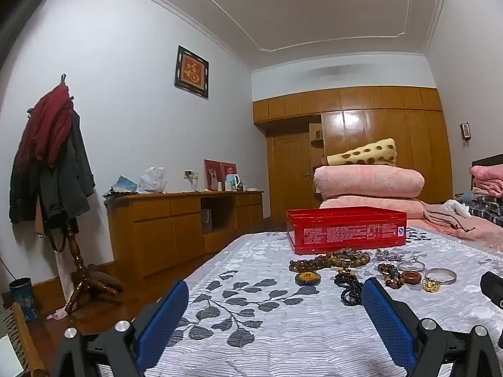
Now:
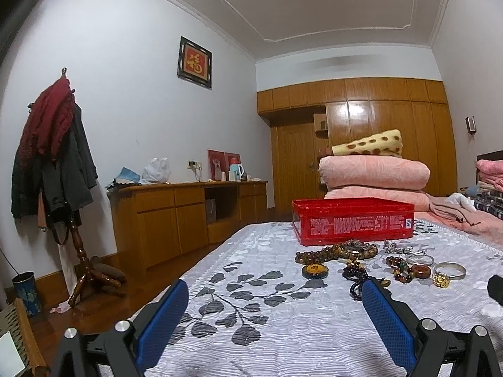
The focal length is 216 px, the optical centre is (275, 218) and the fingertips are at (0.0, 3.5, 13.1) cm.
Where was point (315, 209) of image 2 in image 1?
[309, 219]
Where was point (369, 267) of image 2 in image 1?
[360, 274]
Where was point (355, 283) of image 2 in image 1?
[346, 289]
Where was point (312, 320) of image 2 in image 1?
[304, 324]
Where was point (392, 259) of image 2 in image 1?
[383, 266]
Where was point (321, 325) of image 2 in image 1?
[312, 328]
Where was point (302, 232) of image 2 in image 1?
[296, 241]
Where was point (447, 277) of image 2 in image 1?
[437, 282]
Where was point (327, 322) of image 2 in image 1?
[318, 325]
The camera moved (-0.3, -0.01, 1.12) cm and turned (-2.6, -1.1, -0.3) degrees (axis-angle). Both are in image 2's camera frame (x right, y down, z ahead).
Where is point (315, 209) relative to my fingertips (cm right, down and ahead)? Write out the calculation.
In image 1: (309, 219)
Lens distortion: small
Without the rotation = (309, 219) rotated by (2.6, 1.1, 0.3) degrees = (313, 209)
Parallax in x = 313 − 315 = -2 px, too small to triangulate
Depth by eye ≈ 37.3 cm
Right of the camera ≈ 7.1 cm
Down from the camera ≈ -1.5 cm
Offset = (right, down, depth) − fingertips = (7.1, -1.5, 37.3) − (0.0, 3.5, 13.1) = (7.1, -5.0, 24.2) cm
Between the fingers? no
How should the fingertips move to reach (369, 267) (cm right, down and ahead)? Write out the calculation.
In image 1: (360, 274)
Lens distortion: small
Without the rotation = (360, 274) rotated by (2.6, 1.1, 0.3) degrees = (364, 264)
Parallax in x = 364 − 369 = -5 px, too small to triangulate
Depth by eye ≈ 26.4 cm
Right of the camera ≈ 12.6 cm
Down from the camera ≈ 6.6 cm
Offset = (right, down, depth) − fingertips = (12.6, 6.6, 26.4) − (0.0, 3.5, 13.1) = (12.6, 3.1, 13.3) cm
Between the fingers? no
